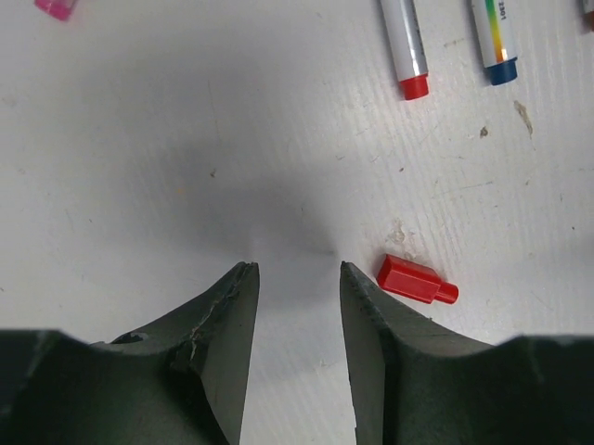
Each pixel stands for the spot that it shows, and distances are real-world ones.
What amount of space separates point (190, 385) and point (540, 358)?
0.172 ft

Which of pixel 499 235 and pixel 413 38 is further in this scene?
pixel 499 235

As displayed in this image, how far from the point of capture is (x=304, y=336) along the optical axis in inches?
6.76

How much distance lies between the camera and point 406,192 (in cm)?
15.2

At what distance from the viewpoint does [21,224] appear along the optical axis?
15.4 centimetres

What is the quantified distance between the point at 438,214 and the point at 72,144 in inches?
6.01

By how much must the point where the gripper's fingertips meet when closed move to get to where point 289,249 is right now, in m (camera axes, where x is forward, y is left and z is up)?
(0.009, 0.004, 0.008)

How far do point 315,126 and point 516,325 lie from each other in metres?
0.133

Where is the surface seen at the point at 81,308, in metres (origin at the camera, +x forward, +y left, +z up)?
(0.166, 0.100, -0.038)

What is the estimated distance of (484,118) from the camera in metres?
0.143

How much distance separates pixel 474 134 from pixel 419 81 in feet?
0.112

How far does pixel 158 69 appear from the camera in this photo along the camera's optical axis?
136mm

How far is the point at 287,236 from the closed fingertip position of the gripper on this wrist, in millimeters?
16

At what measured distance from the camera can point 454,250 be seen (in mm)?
160

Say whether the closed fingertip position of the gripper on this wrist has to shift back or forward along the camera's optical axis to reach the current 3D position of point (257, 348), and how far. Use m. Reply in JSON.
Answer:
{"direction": "forward", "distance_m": 0.024}

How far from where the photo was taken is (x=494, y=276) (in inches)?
6.45

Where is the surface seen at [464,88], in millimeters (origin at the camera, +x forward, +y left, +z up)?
(139, -65, 53)

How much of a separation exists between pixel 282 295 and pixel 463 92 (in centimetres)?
11.2

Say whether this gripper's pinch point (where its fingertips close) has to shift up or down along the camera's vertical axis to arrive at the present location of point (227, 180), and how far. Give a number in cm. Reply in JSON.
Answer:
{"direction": "up", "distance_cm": 3.7}

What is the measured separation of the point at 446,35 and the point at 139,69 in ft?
0.379

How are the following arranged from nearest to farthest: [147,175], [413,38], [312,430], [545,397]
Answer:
1. [545,397]
2. [413,38]
3. [147,175]
4. [312,430]

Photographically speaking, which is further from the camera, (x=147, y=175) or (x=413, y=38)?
(x=147, y=175)

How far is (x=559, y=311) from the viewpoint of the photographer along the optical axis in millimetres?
170

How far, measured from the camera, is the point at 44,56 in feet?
0.440

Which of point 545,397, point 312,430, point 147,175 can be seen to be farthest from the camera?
point 312,430

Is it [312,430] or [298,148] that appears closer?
[298,148]

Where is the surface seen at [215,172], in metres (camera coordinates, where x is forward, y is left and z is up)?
(0.148, 0.033, 0.022)
